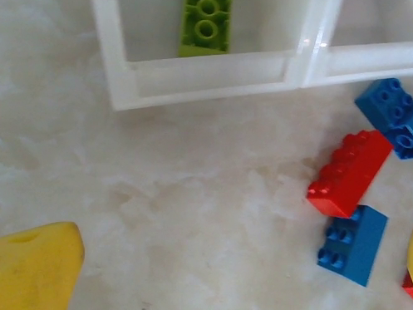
Operator: lateral/vertical alignment correction for the tray at (206, 77)
(in cm) Roughly is fine.
Robot: 2 cm left, then 1 cm up
Operator: Depth of the tray at (206, 77) from the viewer? (in cm) Roughly is fine.
Robot: Around 19 cm
Operator: can u tell if the blue brick at (353, 243) is left or right of gripper
Robot: Right
Operator: The blue brick at (353, 243): how far in front of the fingers, along the direction the hand points? (in cm) Roughly is fine.
Robot: Around 8 cm
